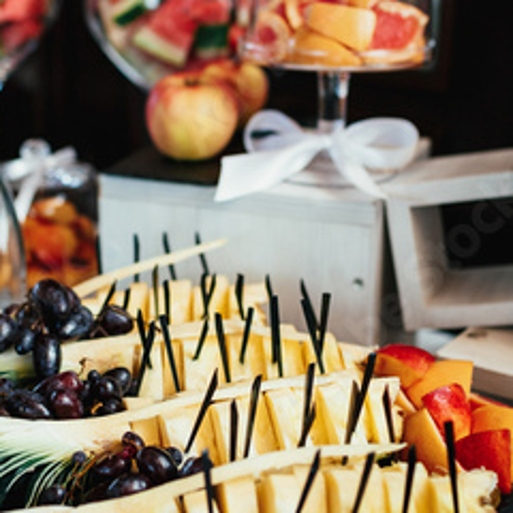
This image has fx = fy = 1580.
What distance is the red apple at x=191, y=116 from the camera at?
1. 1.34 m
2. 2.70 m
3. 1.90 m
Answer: 1
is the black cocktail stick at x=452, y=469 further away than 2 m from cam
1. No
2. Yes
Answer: 1
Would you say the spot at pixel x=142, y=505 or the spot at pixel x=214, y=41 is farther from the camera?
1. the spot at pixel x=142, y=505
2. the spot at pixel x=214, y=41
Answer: 2
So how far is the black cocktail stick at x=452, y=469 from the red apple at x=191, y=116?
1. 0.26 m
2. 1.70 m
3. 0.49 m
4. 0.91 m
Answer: 3
